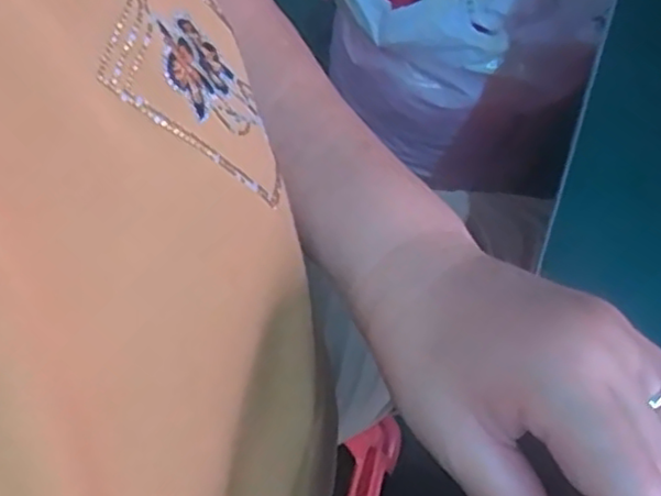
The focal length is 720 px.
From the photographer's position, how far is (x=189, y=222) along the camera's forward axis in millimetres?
204

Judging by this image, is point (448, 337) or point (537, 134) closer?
point (448, 337)

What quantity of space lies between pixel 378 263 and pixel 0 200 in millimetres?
141

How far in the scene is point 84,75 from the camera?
181mm

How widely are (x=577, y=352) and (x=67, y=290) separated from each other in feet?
0.486

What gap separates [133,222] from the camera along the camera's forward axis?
18.8 cm

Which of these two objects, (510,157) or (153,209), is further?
(510,157)

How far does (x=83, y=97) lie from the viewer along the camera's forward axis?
0.179 metres

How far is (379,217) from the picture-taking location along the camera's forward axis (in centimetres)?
28.1

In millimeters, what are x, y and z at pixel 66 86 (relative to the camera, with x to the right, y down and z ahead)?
(-62, -38, 176)

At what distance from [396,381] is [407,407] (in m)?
0.010

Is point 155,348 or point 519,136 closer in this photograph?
point 155,348

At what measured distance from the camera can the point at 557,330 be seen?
0.228 meters

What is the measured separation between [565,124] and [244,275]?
647 millimetres

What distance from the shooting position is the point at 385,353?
26.1 cm

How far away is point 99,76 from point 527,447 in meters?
0.177

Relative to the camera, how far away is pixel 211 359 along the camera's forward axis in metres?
0.212

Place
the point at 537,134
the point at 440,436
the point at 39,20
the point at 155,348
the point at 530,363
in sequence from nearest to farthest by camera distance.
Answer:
the point at 39,20 → the point at 155,348 → the point at 530,363 → the point at 440,436 → the point at 537,134

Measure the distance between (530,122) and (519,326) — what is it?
63.3cm

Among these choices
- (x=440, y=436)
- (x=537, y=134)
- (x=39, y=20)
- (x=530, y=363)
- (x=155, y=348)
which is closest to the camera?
(x=39, y=20)

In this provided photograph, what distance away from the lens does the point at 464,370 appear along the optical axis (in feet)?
0.759

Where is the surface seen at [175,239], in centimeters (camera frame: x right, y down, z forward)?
(-4.2, -0.2, 19.9)

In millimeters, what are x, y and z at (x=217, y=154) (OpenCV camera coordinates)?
(-33, -28, 215)
